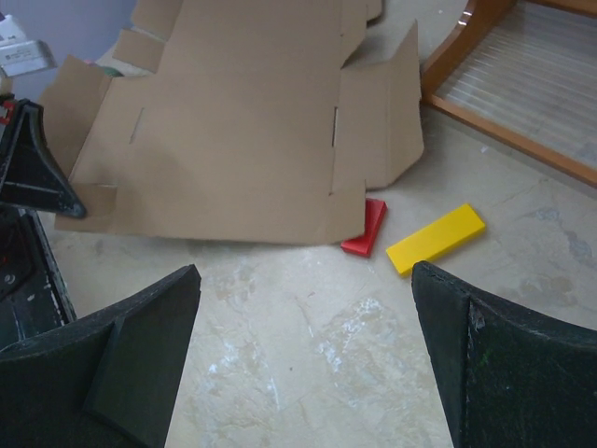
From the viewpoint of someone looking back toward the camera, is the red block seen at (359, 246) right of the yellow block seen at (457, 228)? yes
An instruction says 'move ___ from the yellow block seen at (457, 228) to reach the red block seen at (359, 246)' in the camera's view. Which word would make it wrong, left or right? right
